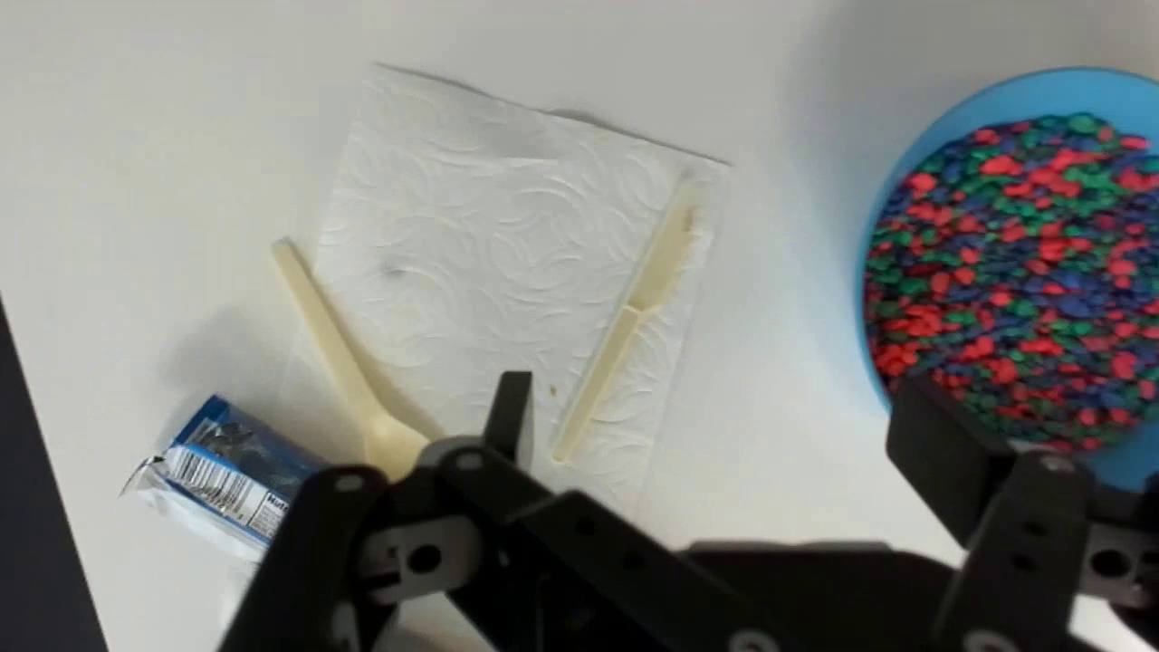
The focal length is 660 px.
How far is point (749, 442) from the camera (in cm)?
32.6
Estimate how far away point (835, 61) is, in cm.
32.1
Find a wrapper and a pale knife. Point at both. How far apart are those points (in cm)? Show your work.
Wrapper: pixel (240, 475), depth ≈ 30.0 cm
Pale knife: pixel (625, 321), depth ≈ 32.1 cm
Offset across the image ≈ 18.9 cm
Depth offset = 32.1 - 30.0 = 2.1 cm
Distance = √(offset across the image² + depth offset²) = √(18.9² + 2.1²) = 19.0 cm
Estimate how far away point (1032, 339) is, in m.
0.293
